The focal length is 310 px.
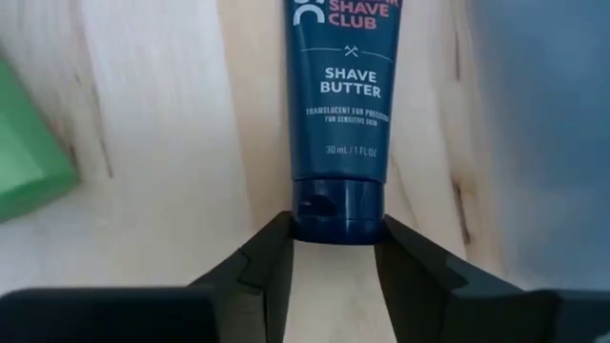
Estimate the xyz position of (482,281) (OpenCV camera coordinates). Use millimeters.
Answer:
(35, 22, 61)

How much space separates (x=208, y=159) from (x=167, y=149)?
0.046 feet

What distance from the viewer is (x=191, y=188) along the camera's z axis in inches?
4.21

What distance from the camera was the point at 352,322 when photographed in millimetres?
116

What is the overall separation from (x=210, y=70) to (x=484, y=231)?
0.12 metres

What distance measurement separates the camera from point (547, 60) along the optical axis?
0.12 metres

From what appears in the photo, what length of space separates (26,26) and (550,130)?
189 mm

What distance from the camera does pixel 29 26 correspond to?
0.10 meters

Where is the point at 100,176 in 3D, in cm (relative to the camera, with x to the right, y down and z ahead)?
(-6.9, 0.1, 10.3)

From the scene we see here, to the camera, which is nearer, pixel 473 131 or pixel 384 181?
pixel 384 181

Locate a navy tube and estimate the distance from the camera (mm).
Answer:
[335, 105], 93 mm

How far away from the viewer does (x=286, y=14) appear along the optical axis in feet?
0.33

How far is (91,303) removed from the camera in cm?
3.5

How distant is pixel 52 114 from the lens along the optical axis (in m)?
0.10

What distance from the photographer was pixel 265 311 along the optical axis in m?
0.06

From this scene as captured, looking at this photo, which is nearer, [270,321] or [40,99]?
[270,321]

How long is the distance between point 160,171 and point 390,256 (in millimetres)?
80

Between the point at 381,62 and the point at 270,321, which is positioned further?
the point at 381,62
